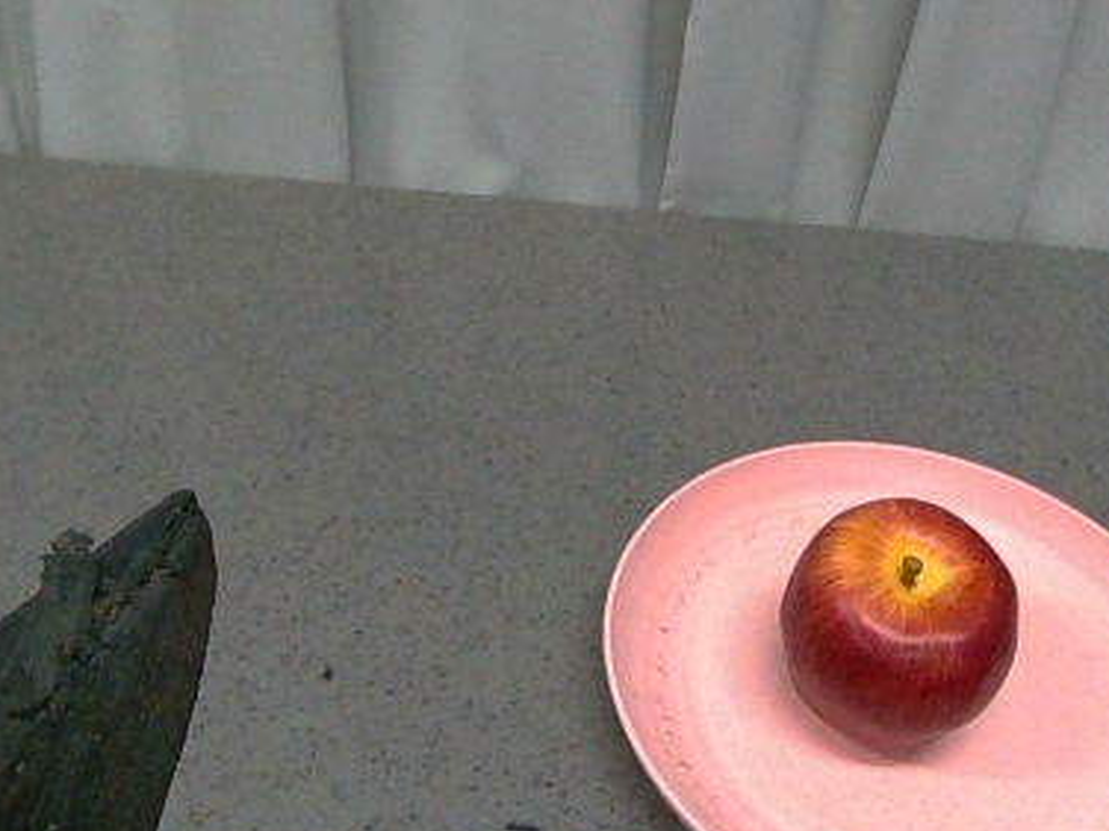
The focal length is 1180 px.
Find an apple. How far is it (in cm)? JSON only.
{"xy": [898, 614], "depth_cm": 37.9}
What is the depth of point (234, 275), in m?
0.652
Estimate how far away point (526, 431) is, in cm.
55.5
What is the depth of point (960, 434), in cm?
57.5
